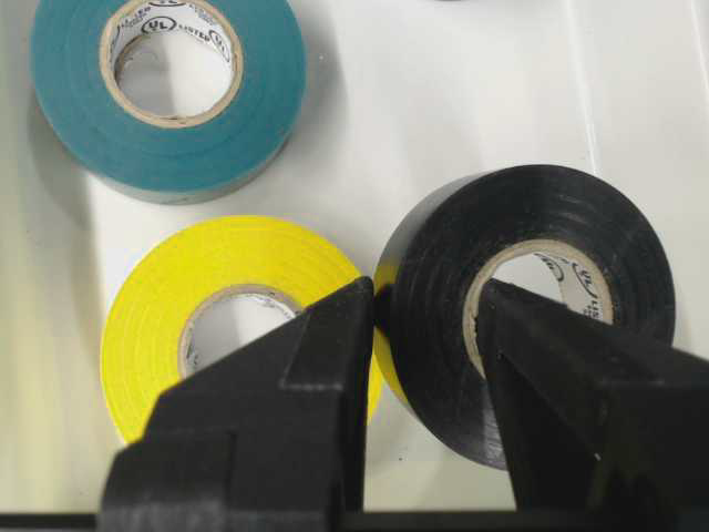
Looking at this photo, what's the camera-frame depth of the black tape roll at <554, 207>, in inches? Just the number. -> 6.1
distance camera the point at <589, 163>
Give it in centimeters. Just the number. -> 24.4
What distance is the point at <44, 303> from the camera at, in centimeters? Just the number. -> 19.6
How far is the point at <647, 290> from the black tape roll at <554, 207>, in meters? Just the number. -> 0.028
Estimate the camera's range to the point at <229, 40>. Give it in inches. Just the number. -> 7.7
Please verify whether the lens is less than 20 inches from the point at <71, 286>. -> yes
